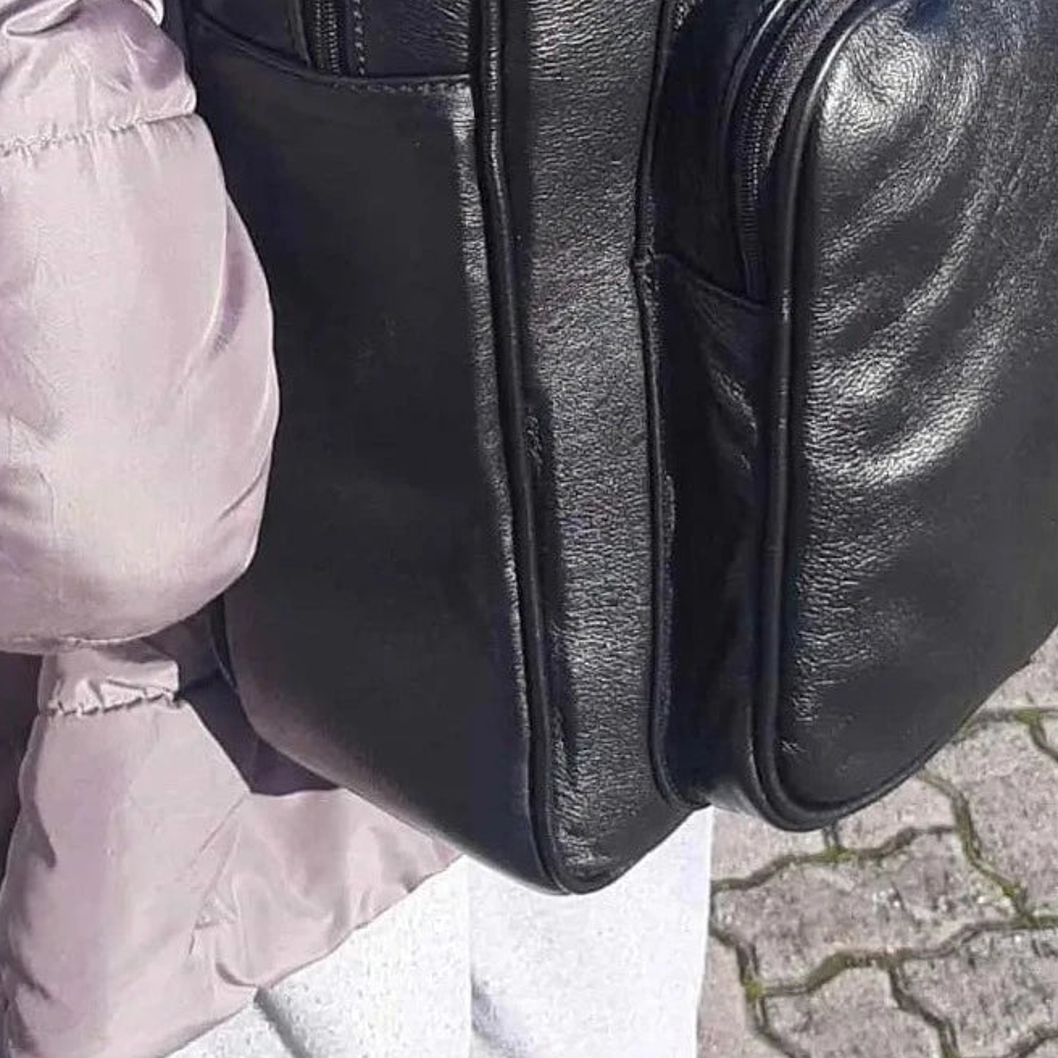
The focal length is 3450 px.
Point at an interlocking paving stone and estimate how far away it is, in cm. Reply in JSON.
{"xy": [858, 907], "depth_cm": 205.9}
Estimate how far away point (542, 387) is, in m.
1.123
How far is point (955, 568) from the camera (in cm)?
119.3
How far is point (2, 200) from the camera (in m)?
1.027
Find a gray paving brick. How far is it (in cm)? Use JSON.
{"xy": [1055, 978], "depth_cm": 199.2}
